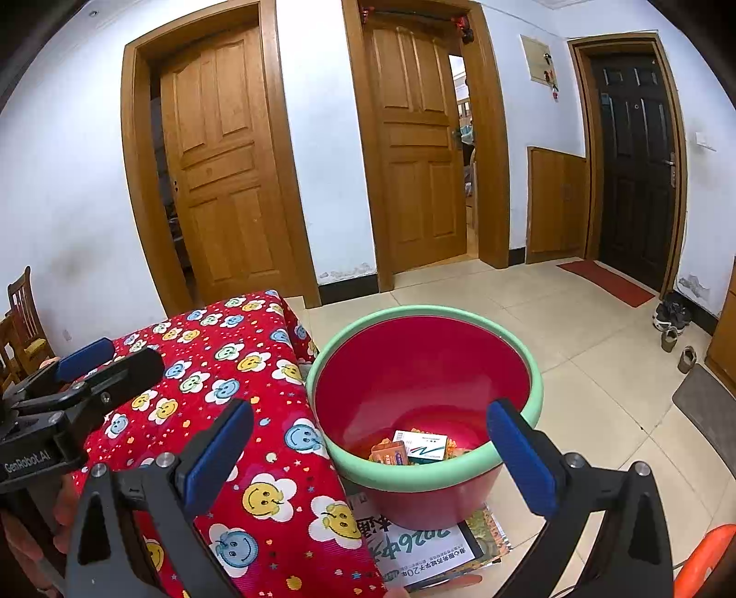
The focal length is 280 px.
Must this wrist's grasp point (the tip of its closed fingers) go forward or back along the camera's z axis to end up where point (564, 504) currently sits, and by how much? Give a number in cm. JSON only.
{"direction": "back", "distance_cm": 8.3}

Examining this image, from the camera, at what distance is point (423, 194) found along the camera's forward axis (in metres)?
1.80

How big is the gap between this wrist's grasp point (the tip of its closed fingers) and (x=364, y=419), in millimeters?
308

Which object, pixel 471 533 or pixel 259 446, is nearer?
pixel 259 446

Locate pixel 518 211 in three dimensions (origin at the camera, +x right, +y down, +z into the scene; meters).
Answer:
(1.052, -0.765, 1.687)

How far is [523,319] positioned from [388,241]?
0.86 m

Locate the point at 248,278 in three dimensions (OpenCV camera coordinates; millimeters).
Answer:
(-803, -277, 1745)

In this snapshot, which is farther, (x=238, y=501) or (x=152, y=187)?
(x=152, y=187)

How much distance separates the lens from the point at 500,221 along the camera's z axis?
1.72 meters

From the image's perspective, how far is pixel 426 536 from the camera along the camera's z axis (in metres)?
0.32

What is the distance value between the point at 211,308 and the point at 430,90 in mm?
2024

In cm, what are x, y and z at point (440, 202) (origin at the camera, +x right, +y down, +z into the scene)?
(52.1, -85.4, 188.8)

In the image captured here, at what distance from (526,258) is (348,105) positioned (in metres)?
1.63

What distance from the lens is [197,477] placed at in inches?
2.38

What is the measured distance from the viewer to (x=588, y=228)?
1795mm

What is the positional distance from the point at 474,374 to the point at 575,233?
232.8 centimetres

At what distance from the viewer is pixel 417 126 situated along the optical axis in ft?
5.10

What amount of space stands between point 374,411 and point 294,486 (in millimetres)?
273

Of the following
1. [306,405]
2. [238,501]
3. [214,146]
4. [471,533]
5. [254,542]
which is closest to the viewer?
[254,542]

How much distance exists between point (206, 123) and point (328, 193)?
0.99 meters

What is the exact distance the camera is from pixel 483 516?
0.32 meters

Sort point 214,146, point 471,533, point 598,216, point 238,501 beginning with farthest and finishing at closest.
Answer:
point 598,216
point 214,146
point 471,533
point 238,501

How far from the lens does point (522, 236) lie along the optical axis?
1.79m

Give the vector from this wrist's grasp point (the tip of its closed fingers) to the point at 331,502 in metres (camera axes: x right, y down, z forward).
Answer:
(-0.024, 0.075, 0.016)

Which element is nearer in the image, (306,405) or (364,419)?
(306,405)

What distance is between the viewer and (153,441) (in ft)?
0.61

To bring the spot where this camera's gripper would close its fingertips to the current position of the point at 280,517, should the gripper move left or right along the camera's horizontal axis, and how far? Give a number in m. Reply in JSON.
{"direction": "left", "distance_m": 0.055}
